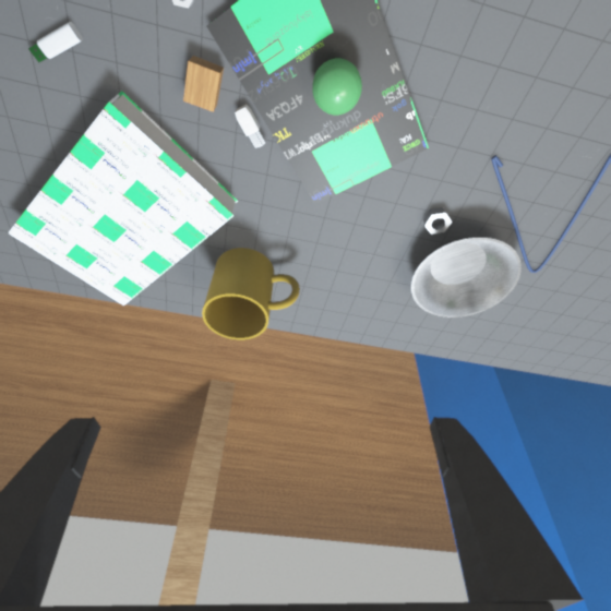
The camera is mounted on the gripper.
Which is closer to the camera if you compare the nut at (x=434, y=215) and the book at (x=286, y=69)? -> The book is closer to the camera.
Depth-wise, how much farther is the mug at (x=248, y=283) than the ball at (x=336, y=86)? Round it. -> The mug at (x=248, y=283) is 5 in farther back.
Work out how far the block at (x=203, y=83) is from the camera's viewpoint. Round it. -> That's 14 in.
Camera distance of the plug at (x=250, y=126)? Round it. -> It's 15 in away.
